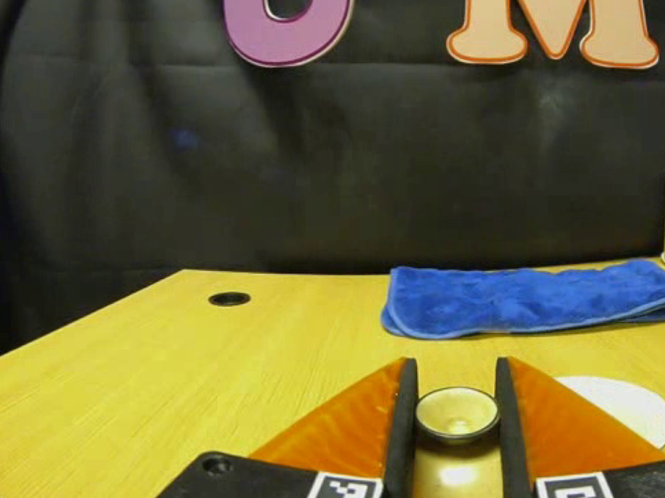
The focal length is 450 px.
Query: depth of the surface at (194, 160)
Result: The surface at (194, 160) has a depth from the camera of 627 mm.
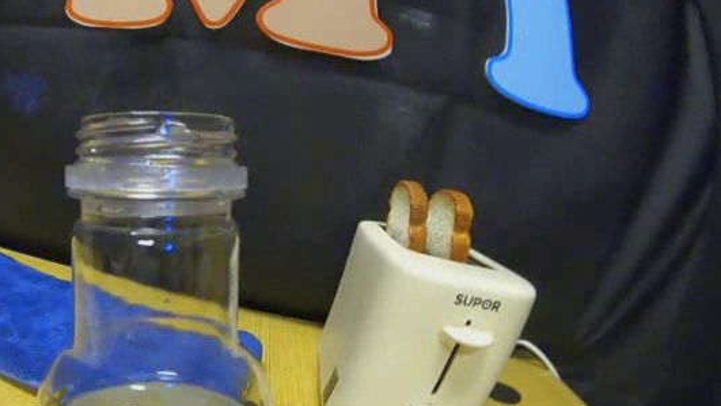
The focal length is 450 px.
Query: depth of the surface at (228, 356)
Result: The surface at (228, 356) has a depth from the camera of 98 mm.
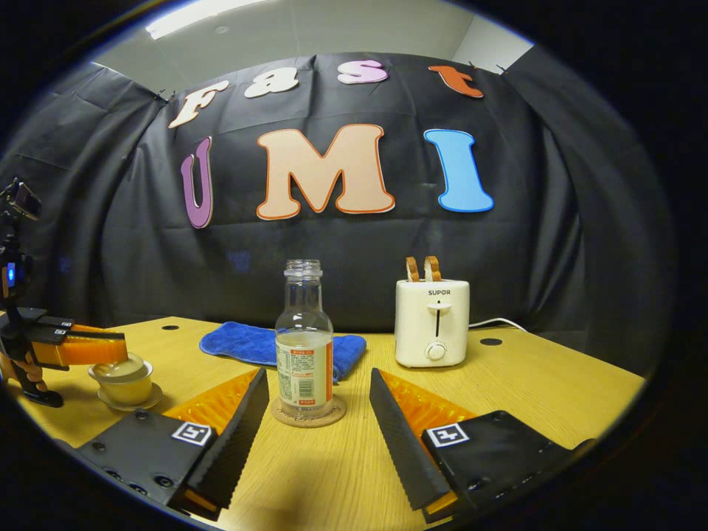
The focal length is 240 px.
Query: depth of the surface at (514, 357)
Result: The surface at (514, 357) has a depth from the camera of 360 mm.
